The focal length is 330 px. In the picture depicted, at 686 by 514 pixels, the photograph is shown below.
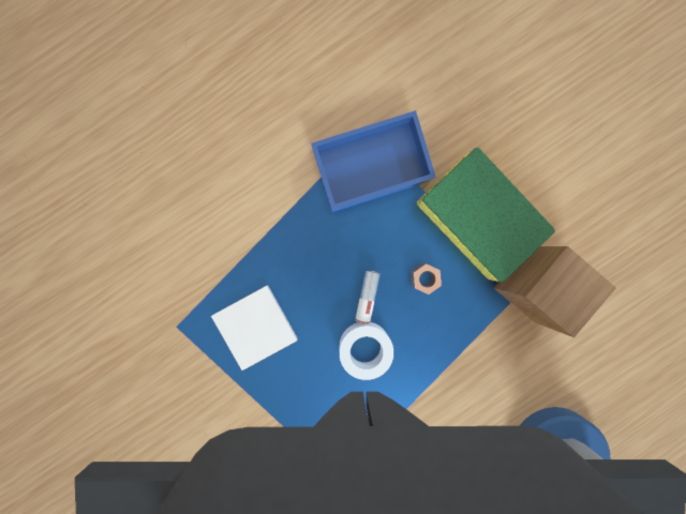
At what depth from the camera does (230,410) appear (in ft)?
1.083

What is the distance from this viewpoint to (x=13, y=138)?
0.316m

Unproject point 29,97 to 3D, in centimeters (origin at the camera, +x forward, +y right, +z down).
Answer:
(31.5, -30.1, -15.3)

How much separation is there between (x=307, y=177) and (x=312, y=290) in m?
0.113

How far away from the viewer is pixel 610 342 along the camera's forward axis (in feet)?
1.105

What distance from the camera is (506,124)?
1.071 feet

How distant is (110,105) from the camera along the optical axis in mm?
317

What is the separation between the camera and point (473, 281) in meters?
0.331

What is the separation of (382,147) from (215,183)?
0.547ft

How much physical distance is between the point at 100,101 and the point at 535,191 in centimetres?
43.6

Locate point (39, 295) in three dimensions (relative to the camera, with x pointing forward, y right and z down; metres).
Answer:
(0.322, -0.298, 0.037)

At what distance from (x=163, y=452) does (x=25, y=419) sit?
13.9cm

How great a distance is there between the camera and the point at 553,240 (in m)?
0.332

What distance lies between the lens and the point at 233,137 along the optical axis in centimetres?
32.1
